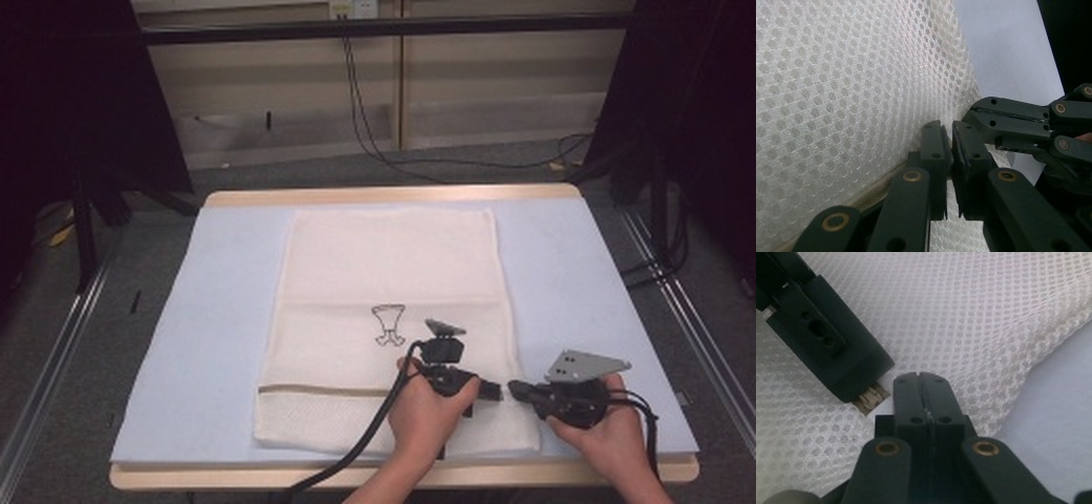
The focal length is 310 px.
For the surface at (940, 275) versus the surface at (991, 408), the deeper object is the surface at (940, 275).
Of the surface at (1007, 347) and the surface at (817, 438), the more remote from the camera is the surface at (1007, 347).
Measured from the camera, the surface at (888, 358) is 104 mm away.
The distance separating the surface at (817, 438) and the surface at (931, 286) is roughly 101 mm.
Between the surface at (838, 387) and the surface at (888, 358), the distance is 19 mm.
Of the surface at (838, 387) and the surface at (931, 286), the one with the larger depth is the surface at (931, 286).
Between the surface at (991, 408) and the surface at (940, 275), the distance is 92 mm.
